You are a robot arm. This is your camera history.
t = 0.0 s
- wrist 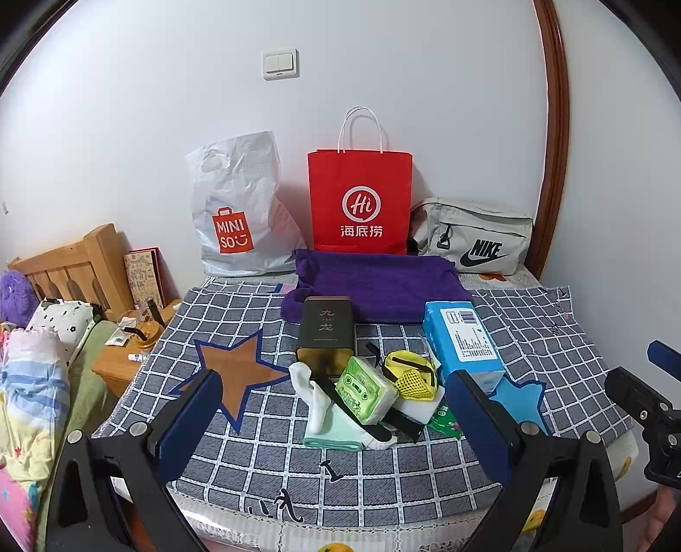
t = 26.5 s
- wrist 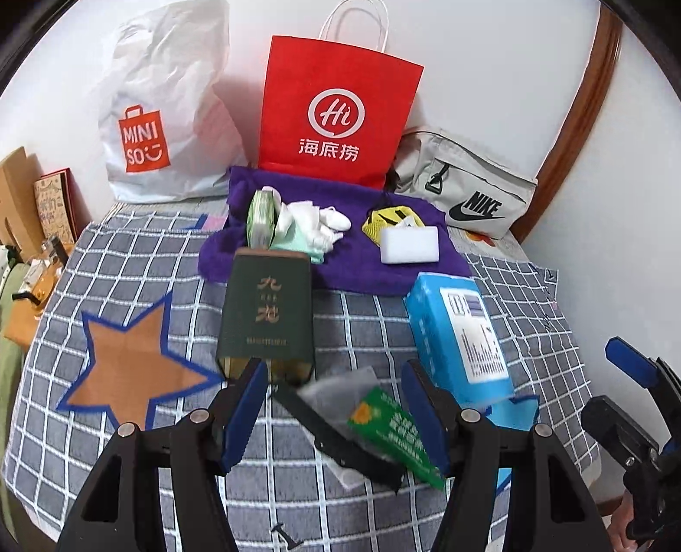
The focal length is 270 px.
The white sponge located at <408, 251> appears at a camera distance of 35.4 cm.
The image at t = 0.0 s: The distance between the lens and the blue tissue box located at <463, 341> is 35.1 cm.
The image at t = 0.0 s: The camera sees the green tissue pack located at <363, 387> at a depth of 28.9 cm.
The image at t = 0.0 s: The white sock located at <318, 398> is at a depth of 30.4 cm.
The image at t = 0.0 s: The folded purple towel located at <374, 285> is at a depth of 57.8 cm.
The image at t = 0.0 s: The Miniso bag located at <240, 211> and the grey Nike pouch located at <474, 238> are 53.9 cm apart.
